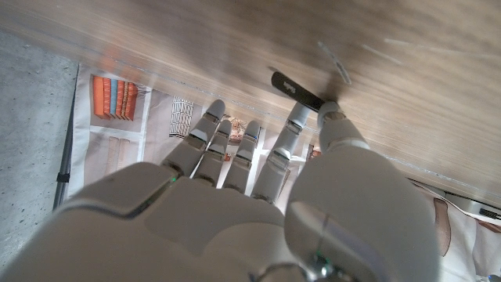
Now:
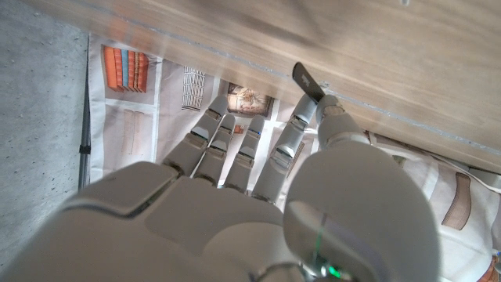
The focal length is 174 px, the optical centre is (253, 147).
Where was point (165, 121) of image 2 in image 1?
[151, 148]
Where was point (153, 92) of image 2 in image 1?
[140, 120]
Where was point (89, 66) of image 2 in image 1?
[76, 94]
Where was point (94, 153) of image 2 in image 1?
[73, 182]
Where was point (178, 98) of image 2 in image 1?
[165, 126]
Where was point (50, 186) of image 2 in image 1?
[18, 219]
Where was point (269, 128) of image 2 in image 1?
[256, 156]
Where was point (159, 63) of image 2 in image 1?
[148, 92]
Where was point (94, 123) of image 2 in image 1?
[76, 150]
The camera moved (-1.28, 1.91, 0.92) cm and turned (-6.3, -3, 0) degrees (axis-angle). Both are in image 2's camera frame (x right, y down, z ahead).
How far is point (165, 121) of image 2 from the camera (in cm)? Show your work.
Match in image 1: (151, 148)
Lens distortion: small
Corrected for the turn = (151, 148) rotated by (6.3, 3, 0) degrees = (162, 129)
Parallax in y = 129 - 121 = 8 px, too small to triangulate
Depth by eye ≈ 55.3 cm
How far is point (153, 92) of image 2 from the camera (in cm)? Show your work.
Match in image 1: (140, 120)
Lens distortion: small
Corrected for the turn = (140, 120) rotated by (6.3, 3, 0) degrees = (150, 101)
Parallax in y = 101 - 92 = 9 px, too small to triangulate
Depth by eye ≈ 54.1 cm
